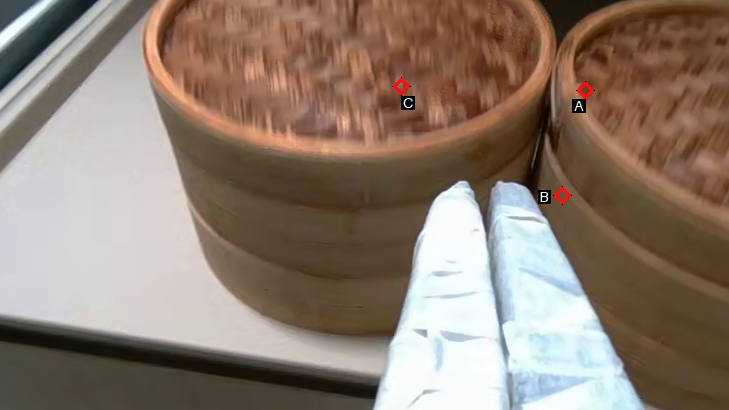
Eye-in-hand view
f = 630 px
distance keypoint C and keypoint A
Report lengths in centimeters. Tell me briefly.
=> Close to 11.5 centimetres.
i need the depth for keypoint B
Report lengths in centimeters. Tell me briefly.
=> Maybe 36.8 centimetres.
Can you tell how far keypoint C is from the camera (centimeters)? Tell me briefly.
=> About 38.8 centimetres.
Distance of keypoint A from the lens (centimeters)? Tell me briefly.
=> 38.6 centimetres from the camera.
